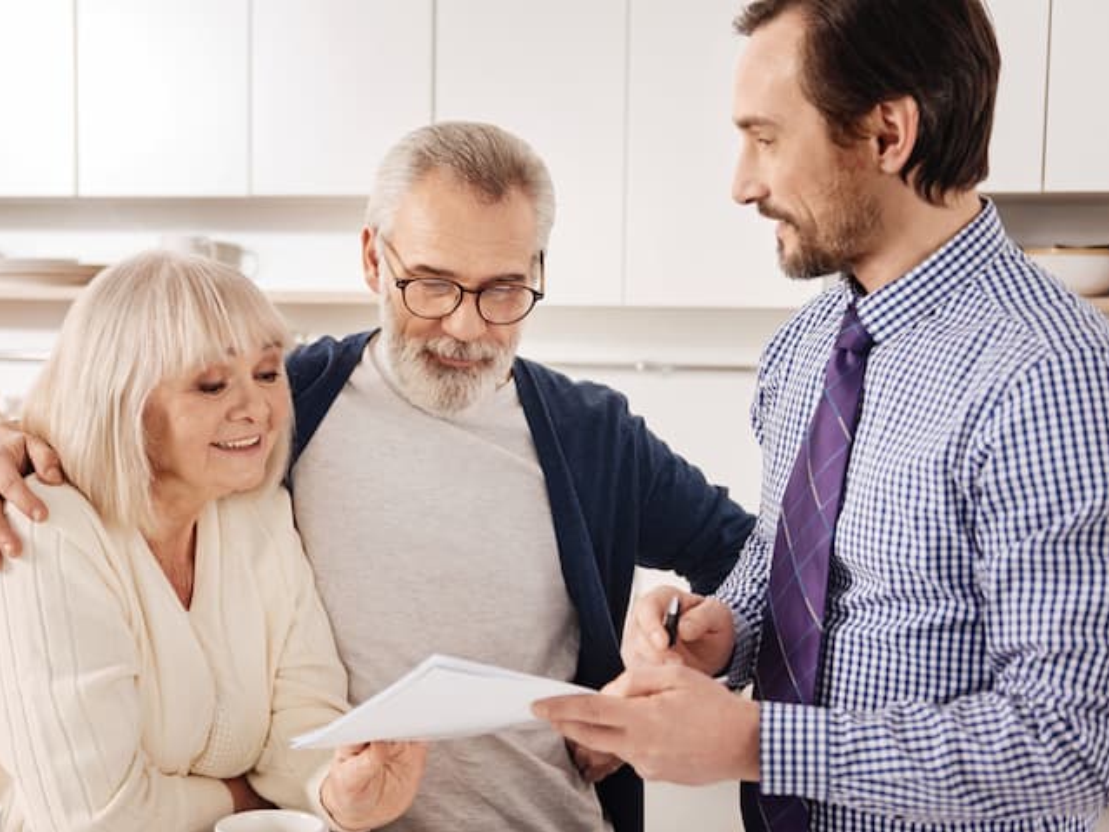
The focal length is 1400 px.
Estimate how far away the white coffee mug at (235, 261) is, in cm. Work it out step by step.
Edge pixels: (213, 243), (260, 268)
Real span: about 11.0 cm
Apparent span = sqrt((260 - 213)^2 + (268 - 243)^2) = 53 px
Distance = focal length * real span / apparent span = 1400 * 11.0 / 53 = 290.6 cm
